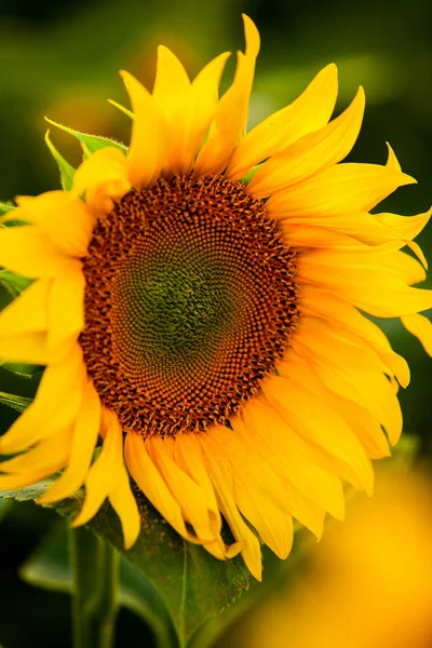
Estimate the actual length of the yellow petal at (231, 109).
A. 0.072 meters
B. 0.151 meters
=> A.
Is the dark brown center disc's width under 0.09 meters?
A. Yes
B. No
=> B.
